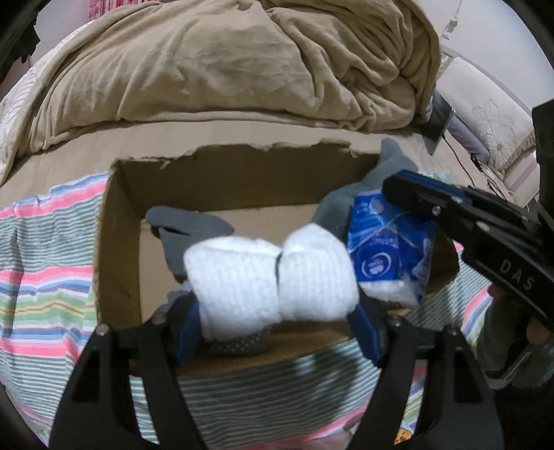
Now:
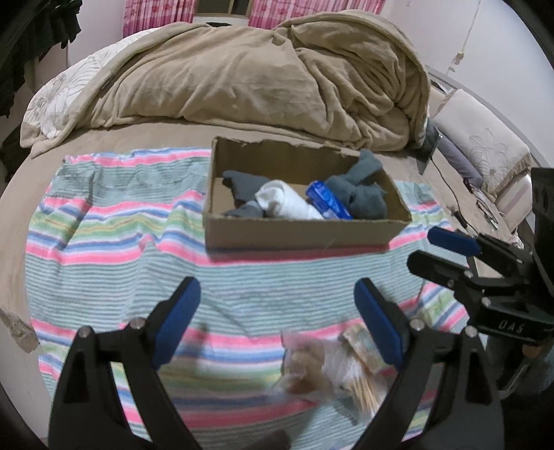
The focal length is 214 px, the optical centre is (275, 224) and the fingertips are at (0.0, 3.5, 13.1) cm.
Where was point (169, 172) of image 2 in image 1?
[88, 216]
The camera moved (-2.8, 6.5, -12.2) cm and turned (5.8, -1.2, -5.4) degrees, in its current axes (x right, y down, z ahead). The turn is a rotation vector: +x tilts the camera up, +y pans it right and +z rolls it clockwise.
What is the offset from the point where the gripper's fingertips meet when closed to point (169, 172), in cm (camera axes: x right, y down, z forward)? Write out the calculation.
Same point in image 1: (88, 216)
Lens distortion: too large to triangulate
Depth ≈ 27.6 cm
Right of the camera ≈ -15.4 cm
Down from the camera ≈ -7.5 cm
From the fingertips = (right, down, depth) − fingertips = (-15.4, -7.5, 27.6) − (0.0, 3.5, 13.1) = (-15.4, -11.0, 14.5) cm
If I closed now, would that point be between the fingertips? no
